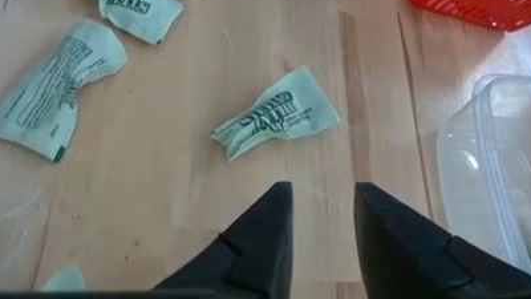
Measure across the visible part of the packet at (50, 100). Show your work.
Real span ≈ 5.9 cm
Edge pixels: (21, 144), (102, 26)
Apparent span = √((102 − 21)² + (144 − 26)²) = 143 px
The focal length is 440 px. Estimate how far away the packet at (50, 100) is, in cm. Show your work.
Distance from the camera = focal length × real span / apparent span = 440 × 5.9 / 143 = 18.2 cm
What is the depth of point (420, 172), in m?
0.23
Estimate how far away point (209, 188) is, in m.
0.19
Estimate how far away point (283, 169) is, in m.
0.20
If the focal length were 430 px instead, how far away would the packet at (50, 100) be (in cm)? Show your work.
Distance from the camera = focal length × real span / apparent span = 430 × 5.9 / 143 = 17.7 cm
